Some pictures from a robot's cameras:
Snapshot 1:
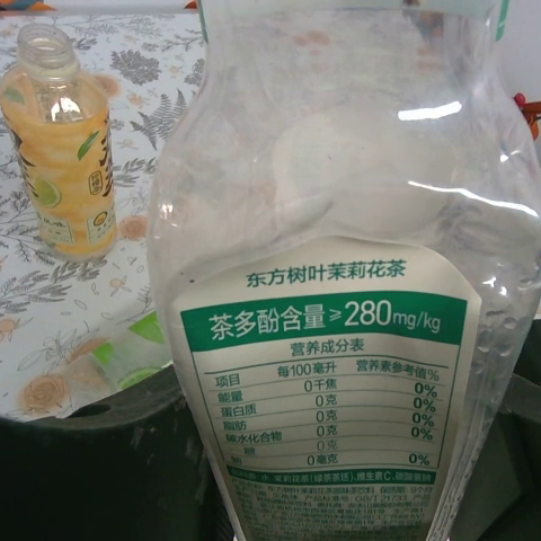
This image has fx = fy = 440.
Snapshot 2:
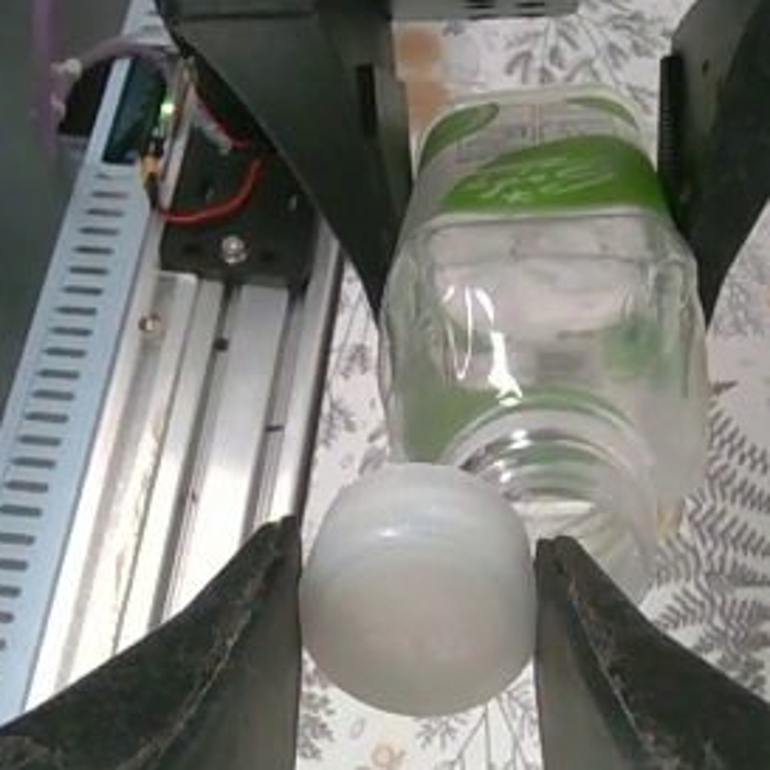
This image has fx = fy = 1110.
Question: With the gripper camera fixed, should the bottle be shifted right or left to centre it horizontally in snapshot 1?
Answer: Right.

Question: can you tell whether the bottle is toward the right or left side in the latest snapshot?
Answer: Right.

